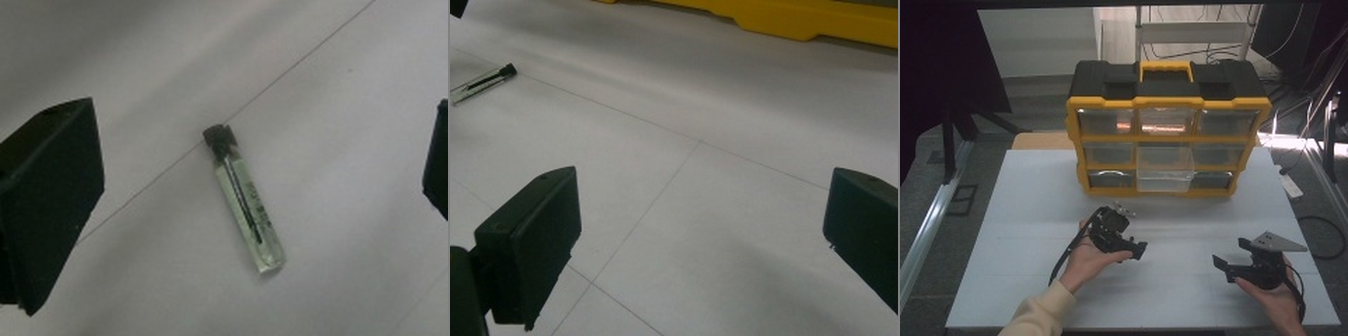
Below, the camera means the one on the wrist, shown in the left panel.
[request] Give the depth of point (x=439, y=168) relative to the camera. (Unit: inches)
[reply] around 3.7 inches
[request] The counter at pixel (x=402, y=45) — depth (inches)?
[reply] around 6.3 inches
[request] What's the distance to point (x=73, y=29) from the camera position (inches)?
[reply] around 5.9 inches
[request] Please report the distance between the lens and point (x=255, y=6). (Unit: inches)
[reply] around 6.2 inches
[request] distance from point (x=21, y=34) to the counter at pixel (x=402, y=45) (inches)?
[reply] around 5.8 inches
